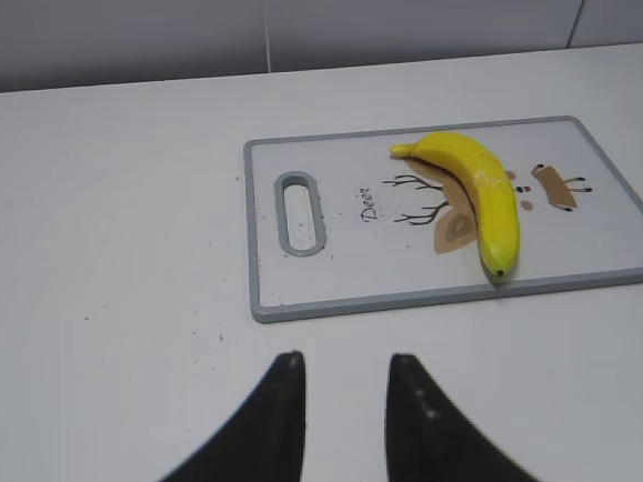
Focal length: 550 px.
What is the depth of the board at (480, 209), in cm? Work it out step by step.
True span ≈ 36.4 cm
Endpoints: (248, 232), (636, 195)
Span in the image = √((636 - 248)² + (232 - 195)²) = 390 px
Depth = focal length × true span / span in the image = 550 × 36.4 / 390 = 51.3 cm
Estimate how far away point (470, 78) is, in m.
0.667
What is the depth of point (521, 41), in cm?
72.5
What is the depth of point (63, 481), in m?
0.339
